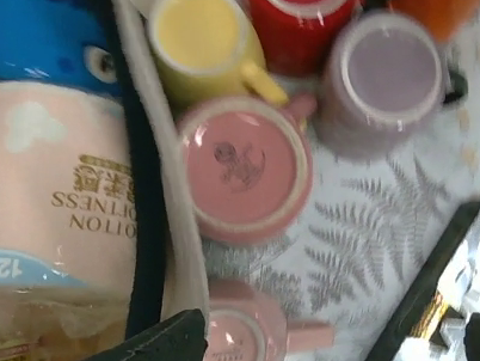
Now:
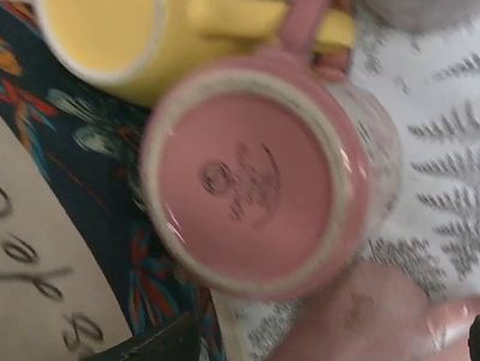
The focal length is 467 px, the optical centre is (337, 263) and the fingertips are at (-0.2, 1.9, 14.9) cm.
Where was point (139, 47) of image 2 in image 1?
[212, 66]
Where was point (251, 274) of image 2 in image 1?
[217, 214]
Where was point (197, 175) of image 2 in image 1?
[214, 146]
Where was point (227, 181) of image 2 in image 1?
[230, 158]
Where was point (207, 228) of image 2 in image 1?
[203, 177]
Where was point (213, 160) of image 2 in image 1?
[228, 143]
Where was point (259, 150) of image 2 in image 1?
[258, 152]
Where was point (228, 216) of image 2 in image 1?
[219, 177]
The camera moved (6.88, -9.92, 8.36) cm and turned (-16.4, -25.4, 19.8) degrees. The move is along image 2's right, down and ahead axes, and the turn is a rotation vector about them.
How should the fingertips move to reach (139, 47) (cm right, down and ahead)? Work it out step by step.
In image 1: (212, 66)
Lens distortion: small
Corrected for the turn = (212, 66) rotated by (16.4, 25.4, -19.8) degrees = (326, -73)
Shift in x = 326 - 139 = 187 px
Pixels from centre = 326 - 337 = -11 px
Depth = (focal length * move right - pixels from centre * move ahead) / shift = (467 * 6.88 - (-11) * 8.36) / 187 = (3212.96 - (-91.96)) / 187 = 3304.92 / 187 = 17.7 cm
Right of the camera ~ -7.6 cm
Down from the camera ~ -8.3 cm
From the fingertips = (right, down, depth) - fingertips = (-7.6, -8.3, 17.7) - (-0.2, 1.9, 14.9) = (-7.4, -10.2, 2.8) cm
Between the fingers? no
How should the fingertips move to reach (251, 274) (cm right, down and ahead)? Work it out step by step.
In image 1: (217, 214)
Lens distortion: small
Corrected for the turn = (217, 214) rotated by (16.4, 25.4, -19.8) degrees = (390, 84)
Shift in y = 84 - 274 = -190 px
Pixels from centre = 84 - 263 = -179 px
Depth = (focal length * move down - pixels from centre * move ahead) / shift = (467 * (-9.92) - (-179) * 8.36) / (-190) = (-4632.64 - (-1496.44)) / (-190) = -3136.2 / (-190) = 16.5 cm
Right of the camera = (x - centre x) * depth / focal length = (251 - 337) * 16.5 / 467 = -3.0 cm
Down from the camera = (y - centre y) * depth / focal length = (274 - 263) * 16.5 / 467 = 0.4 cm
From the fingertips = (right, down, depth) - fingertips = (-3.0, 0.4, 16.5) - (-0.2, 1.9, 14.9) = (-2.8, -1.5, 1.6) cm
Between the fingers? no
